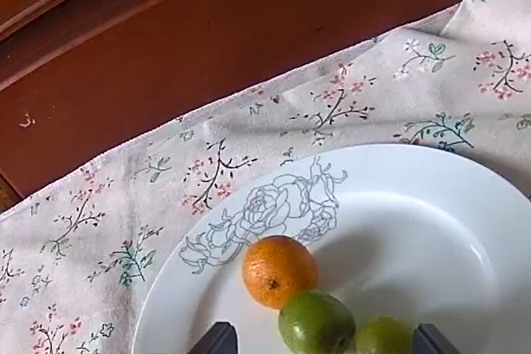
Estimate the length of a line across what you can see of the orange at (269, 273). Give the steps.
Real span ≈ 3.2 cm
Edges: (246, 288), (308, 250)
Span in pixels = √((308 − 246)² + (288 − 250)²) = 73 px
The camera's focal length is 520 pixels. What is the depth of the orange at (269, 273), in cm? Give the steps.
Depth = focal length × real span ÷ span in pixels = 520 × 3.2 ÷ 73 = 22.8 cm
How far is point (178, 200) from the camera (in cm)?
32.6
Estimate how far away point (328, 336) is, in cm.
20.2
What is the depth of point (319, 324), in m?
0.20
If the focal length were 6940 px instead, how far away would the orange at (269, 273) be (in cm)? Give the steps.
Depth = focal length × real span ÷ span in pixels = 6940 × 3.2 ÷ 73 = 304.2 cm
